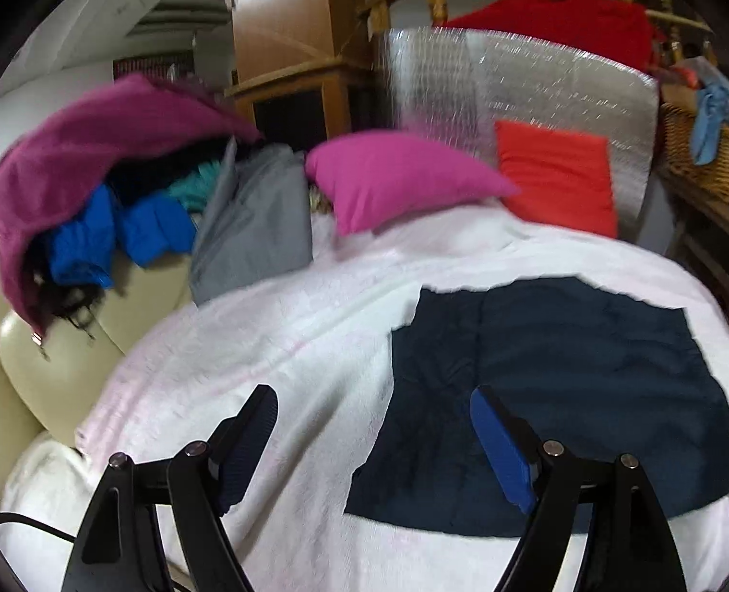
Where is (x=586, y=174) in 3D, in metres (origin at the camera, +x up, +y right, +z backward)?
(0.380, 0.667, -0.649)

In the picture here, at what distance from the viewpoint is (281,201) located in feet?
1.989

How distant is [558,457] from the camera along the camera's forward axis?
5.9cm

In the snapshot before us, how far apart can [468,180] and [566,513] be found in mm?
568

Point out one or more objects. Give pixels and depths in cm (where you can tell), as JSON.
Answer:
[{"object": "cream sofa", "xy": [36, 365]}, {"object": "red cushion", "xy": [559, 183], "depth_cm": 67.4}, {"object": "pink cushion", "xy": [395, 173], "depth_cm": 48.9}, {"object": "white fluffy blanket", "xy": [285, 346], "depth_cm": 38.6}, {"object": "dark navy garment", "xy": [554, 394], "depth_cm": 20.3}, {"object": "silver foil panel", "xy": [516, 87], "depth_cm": 68.1}]

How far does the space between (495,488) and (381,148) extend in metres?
0.570

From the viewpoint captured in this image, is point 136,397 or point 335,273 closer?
point 136,397

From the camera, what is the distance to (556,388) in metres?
0.207

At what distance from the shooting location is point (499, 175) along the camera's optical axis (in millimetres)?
550

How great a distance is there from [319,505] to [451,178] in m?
0.542

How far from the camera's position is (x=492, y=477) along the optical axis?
168mm

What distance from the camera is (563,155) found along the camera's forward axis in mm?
678

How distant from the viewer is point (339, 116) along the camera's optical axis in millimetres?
774

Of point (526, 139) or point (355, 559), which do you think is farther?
point (526, 139)

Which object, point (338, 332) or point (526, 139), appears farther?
point (526, 139)

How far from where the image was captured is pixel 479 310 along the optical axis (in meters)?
0.327

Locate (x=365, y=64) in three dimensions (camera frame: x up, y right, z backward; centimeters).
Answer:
(79.2, -0.1, -77.3)

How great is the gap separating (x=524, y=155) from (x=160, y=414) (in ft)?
3.487
